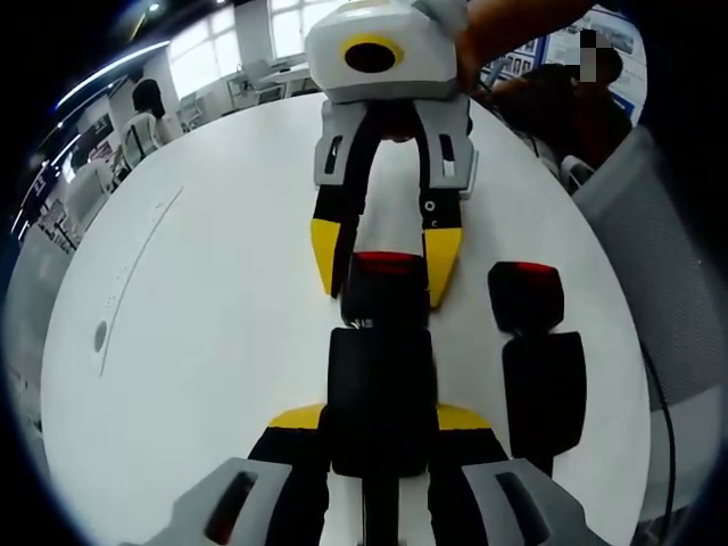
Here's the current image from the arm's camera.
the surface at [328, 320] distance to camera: 151 mm.
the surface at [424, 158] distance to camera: 122 mm.
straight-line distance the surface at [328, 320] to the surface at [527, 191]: 259 mm.
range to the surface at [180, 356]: 135 mm.
